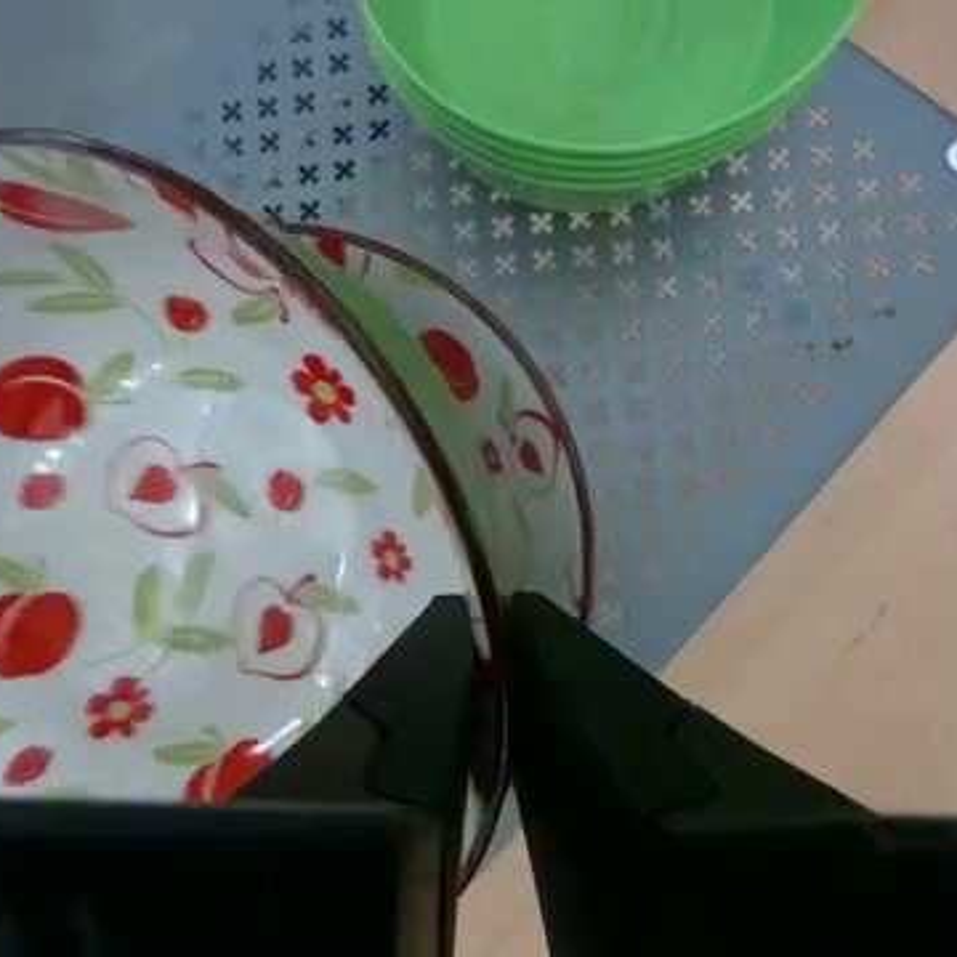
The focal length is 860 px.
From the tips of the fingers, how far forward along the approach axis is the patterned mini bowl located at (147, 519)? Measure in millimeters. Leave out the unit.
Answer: 46
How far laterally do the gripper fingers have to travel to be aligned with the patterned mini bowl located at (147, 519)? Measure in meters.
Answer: 0.05 to the left
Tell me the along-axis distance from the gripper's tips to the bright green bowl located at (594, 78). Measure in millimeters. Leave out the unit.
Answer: 147
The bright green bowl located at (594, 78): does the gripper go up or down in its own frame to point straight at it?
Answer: up
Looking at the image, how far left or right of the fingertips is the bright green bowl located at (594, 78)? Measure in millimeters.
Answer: 41 to the right
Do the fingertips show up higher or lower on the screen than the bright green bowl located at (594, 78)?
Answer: lower
